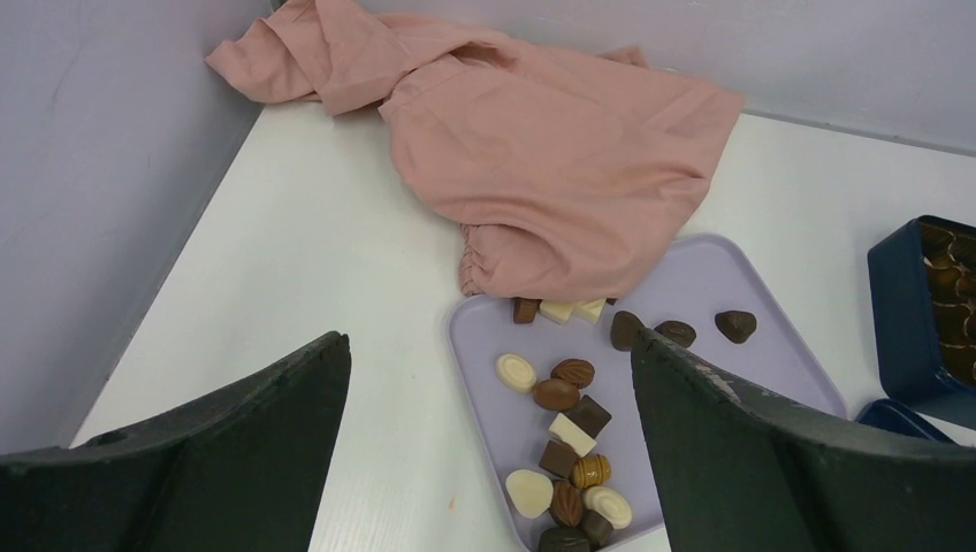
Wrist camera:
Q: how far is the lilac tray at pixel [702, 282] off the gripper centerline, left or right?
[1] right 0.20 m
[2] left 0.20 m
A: [1] right 0.20 m
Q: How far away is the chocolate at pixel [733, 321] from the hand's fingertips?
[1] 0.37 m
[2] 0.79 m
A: [1] 0.37 m
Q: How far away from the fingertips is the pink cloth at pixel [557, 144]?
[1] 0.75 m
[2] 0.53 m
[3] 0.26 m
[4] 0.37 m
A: [4] 0.37 m
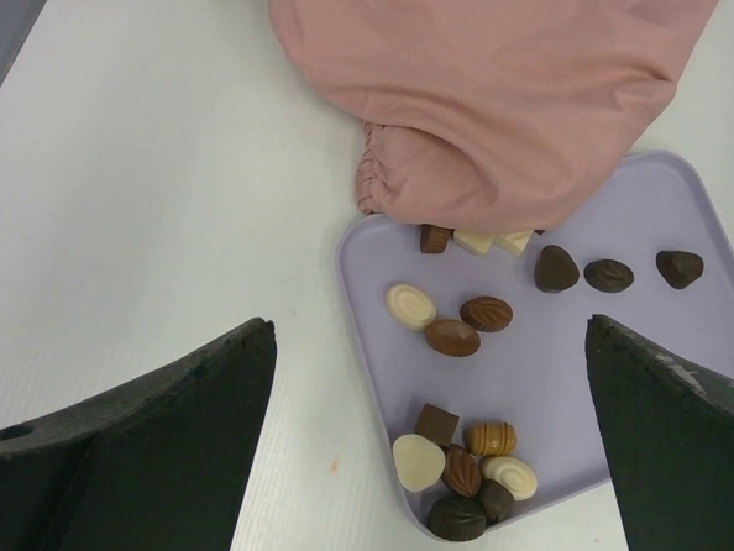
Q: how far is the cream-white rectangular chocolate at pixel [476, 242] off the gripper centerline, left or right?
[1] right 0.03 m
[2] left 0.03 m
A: [1] right 0.03 m
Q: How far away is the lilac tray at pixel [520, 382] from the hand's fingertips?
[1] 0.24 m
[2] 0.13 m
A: [1] 0.24 m
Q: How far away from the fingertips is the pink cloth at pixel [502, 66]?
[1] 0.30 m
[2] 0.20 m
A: [1] 0.30 m
